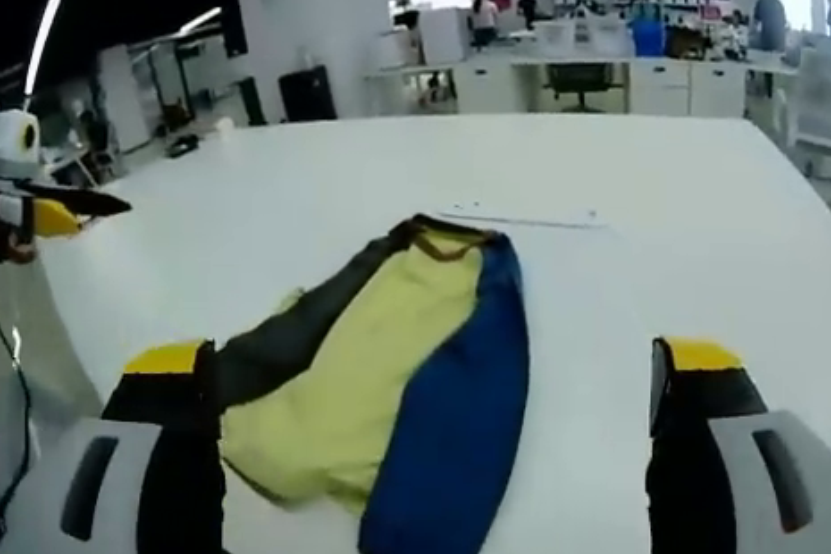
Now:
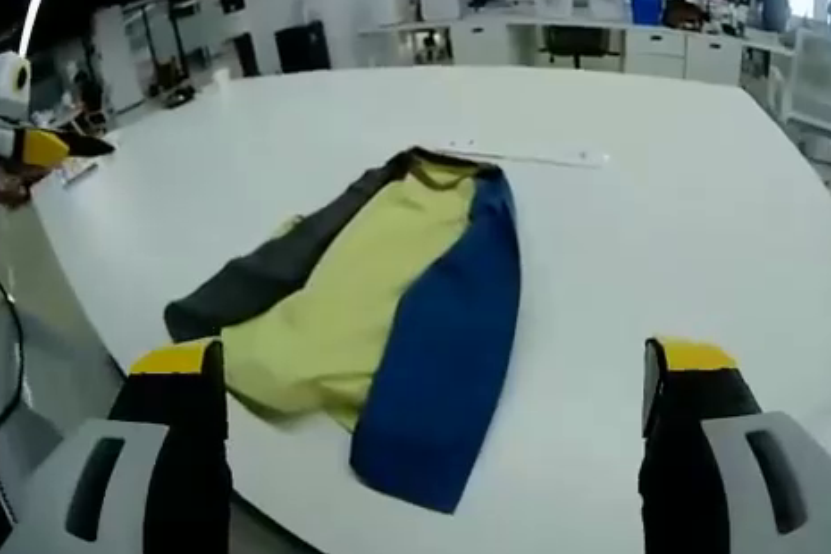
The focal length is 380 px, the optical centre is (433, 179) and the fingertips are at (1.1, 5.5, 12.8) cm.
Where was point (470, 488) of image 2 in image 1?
out of view
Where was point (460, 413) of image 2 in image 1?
[467, 499]
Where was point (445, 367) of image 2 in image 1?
[453, 454]
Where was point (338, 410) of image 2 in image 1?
[345, 497]
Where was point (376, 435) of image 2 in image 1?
[383, 519]
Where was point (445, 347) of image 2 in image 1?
[453, 434]
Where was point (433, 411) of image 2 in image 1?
[440, 499]
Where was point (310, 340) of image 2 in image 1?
[315, 427]
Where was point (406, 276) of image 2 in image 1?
[413, 358]
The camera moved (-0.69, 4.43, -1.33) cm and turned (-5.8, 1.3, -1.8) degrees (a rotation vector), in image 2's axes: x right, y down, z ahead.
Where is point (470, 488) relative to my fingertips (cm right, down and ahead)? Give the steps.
Match in image 1: out of view, so can't triangulate
Estimated depth ≈ 19.4 cm
Right of the camera ≈ 2.5 cm
Down from the camera ≈ 21.1 cm
From the fingertips = (right, down, depth) − fingertips = (2.5, 21.1, 19.4) − (1.1, 5.5, 12.8) = (1.4, 15.6, 6.6) cm
If I closed now, would that point be between the fingertips? no
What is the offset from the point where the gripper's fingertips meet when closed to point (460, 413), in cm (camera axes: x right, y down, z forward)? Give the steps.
Match in image 1: (467, 499)
Lens distortion: too large to triangulate
Estimated depth ≈ 23.8 cm
Right of the camera ≈ 1.9 cm
Down from the camera ≈ 17.1 cm
From the fingertips = (right, down, depth) − fingertips = (1.9, 17.1, 23.8) − (1.1, 5.5, 12.8) = (0.8, 11.6, 11.0) cm
If I closed now, would that point be between the fingertips? no
